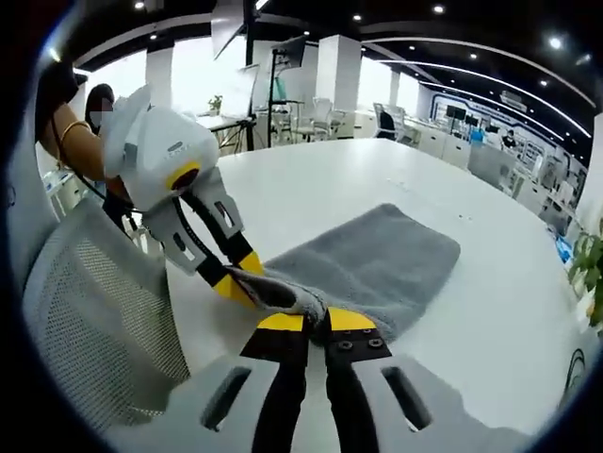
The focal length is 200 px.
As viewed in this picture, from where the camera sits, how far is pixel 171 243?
0.442ft

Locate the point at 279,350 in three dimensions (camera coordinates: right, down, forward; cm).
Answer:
(-1.3, 5.1, 6.5)

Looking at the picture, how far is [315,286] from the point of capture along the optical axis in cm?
22.2

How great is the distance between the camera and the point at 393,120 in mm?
2345

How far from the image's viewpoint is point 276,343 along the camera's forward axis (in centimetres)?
7.0

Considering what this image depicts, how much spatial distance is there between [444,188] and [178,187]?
0.68 metres

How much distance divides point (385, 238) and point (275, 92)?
1941 mm

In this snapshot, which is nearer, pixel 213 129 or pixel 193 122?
pixel 193 122

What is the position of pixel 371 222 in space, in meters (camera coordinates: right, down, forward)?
(0.101, 0.003, 0.324)

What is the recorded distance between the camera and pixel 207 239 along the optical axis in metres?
0.30

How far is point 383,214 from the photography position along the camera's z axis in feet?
1.13

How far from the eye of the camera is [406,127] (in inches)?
102.51

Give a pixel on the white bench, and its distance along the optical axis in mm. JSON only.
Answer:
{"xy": [377, 179], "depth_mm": 536}

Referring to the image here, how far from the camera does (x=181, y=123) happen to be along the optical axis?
9.4cm

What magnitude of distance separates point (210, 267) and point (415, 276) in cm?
24.6

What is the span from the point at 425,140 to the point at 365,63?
3387 millimetres

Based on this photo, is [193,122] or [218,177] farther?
[218,177]

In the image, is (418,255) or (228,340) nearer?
(228,340)

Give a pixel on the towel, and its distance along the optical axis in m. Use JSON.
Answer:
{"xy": [377, 260], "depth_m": 0.259}
